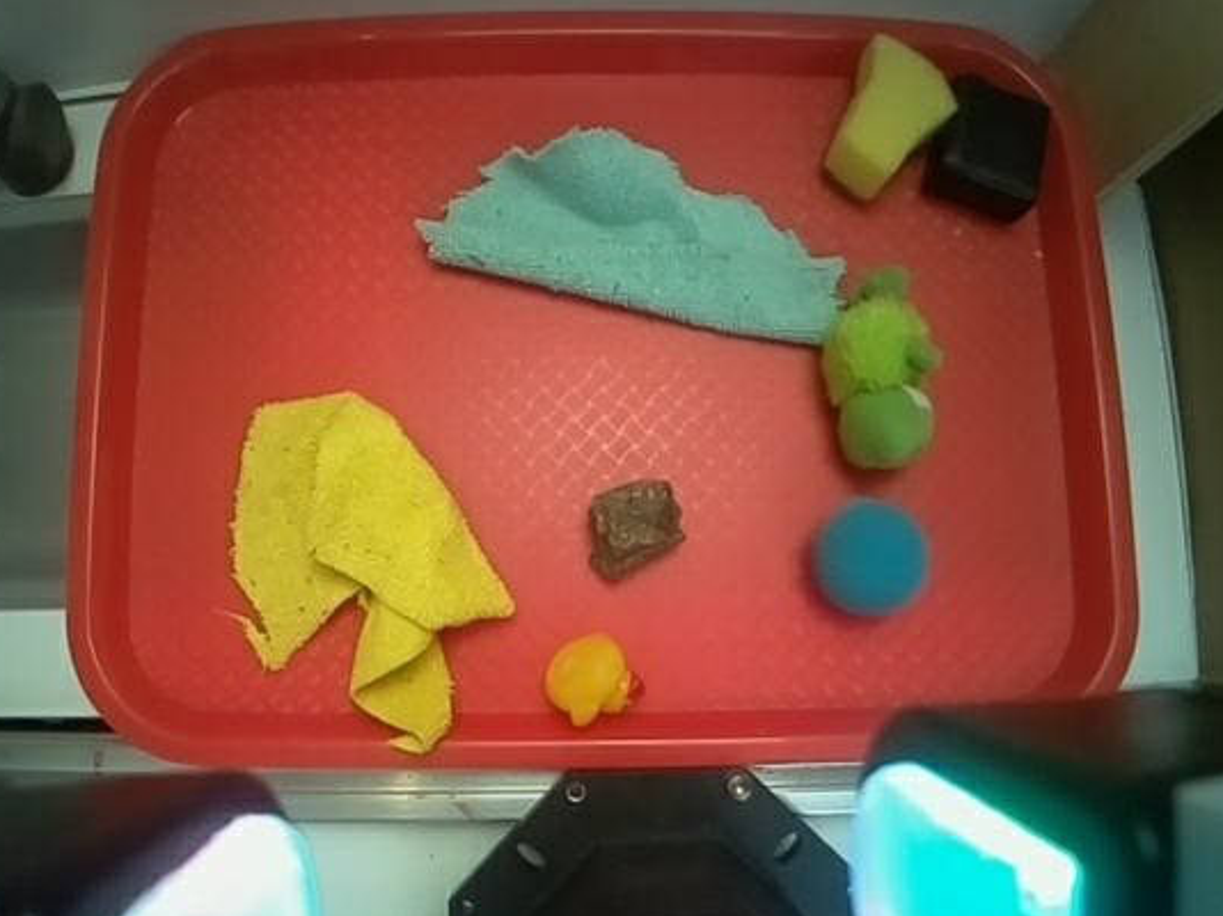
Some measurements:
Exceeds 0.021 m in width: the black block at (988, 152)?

Yes.

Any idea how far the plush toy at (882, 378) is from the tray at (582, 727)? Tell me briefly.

Approximately 0.168 m.

